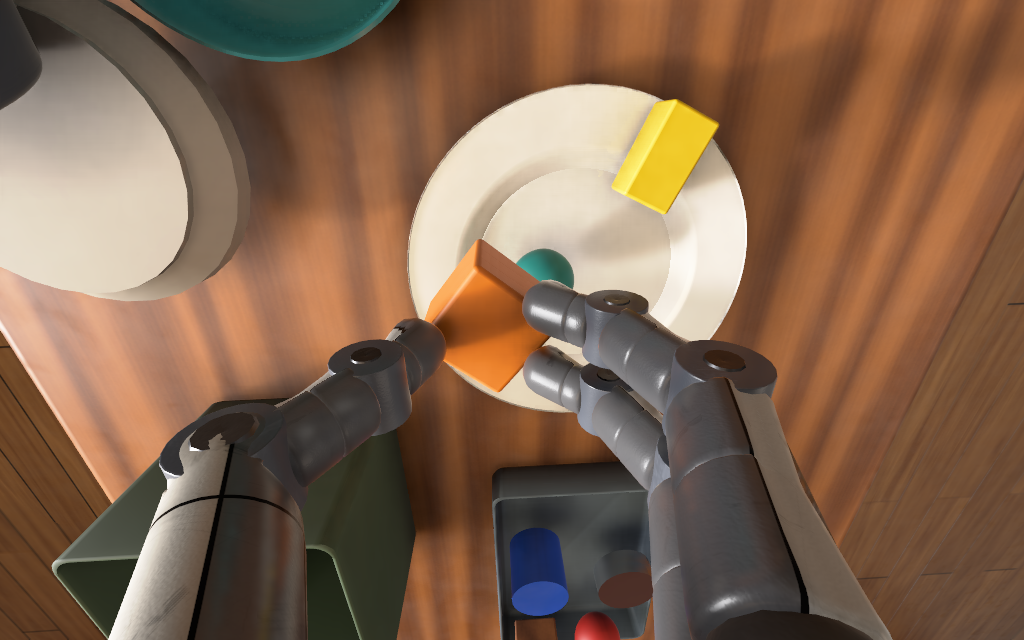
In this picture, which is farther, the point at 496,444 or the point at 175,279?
the point at 496,444

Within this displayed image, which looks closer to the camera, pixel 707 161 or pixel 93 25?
pixel 93 25

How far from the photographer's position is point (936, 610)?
182.6 centimetres

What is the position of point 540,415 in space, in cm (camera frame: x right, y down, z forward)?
(2.4, 7.9, 33.6)

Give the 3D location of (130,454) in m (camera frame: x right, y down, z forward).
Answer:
(-0.315, 0.111, 0.334)

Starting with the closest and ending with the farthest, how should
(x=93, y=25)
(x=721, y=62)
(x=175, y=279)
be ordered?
(x=93, y=25) → (x=175, y=279) → (x=721, y=62)

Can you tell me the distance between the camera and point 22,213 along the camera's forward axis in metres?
0.184

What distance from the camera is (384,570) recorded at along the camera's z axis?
28.3 centimetres

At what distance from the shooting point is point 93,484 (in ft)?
4.194

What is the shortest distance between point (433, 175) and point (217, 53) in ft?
0.427

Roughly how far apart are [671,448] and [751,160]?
25.8cm

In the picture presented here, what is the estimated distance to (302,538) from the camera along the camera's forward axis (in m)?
0.066

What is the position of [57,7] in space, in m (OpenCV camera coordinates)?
(-0.179, -0.123, 0.160)

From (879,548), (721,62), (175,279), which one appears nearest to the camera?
(175,279)

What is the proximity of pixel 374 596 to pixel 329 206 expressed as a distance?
0.823 ft

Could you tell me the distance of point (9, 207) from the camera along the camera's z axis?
0.600 ft

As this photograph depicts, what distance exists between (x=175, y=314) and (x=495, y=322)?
275 mm

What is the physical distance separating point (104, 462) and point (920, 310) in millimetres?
663

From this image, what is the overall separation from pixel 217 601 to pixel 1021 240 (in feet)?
5.670

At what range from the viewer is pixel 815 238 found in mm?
281

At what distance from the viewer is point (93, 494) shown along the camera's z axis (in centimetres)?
129.6

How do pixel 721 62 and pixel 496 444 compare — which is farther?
pixel 496 444

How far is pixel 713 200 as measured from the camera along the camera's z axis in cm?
24.9
